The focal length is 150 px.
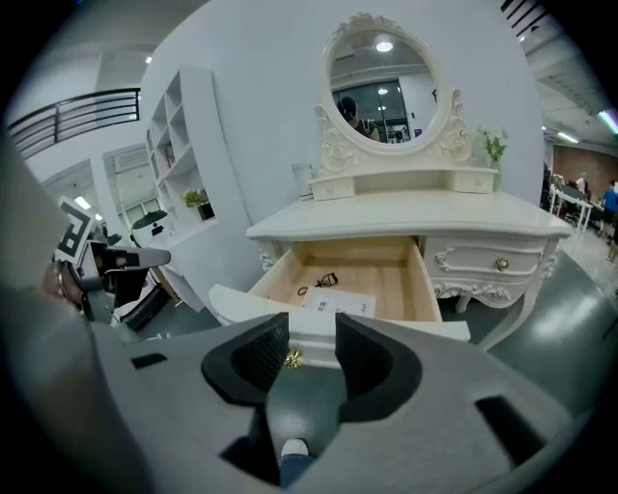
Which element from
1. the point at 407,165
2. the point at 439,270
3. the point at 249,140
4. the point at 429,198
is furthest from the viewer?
the point at 249,140

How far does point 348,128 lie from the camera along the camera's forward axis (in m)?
0.502

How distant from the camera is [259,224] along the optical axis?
0.480m

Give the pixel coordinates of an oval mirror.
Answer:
(381, 77)

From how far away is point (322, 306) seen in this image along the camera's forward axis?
281mm

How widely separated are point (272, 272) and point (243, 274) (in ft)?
2.676

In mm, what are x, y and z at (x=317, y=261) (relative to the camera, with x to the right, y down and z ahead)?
(22, 60, 438)

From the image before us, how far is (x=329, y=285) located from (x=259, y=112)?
95.0 cm

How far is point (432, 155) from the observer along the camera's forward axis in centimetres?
42.1

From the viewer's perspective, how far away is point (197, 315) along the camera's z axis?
43.14 inches

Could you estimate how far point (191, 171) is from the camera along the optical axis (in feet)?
3.436

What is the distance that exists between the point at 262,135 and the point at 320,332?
0.949 metres

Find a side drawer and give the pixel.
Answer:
(487, 262)

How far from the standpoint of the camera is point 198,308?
44.15 inches

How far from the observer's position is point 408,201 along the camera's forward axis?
37.0cm

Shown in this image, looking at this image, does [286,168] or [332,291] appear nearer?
[332,291]

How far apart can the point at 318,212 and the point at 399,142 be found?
46.8 cm

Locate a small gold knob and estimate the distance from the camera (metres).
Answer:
[291,359], 0.172 metres

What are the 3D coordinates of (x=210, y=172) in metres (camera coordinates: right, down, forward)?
(-0.614, -0.436, 0.744)

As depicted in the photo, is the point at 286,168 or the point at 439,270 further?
the point at 286,168
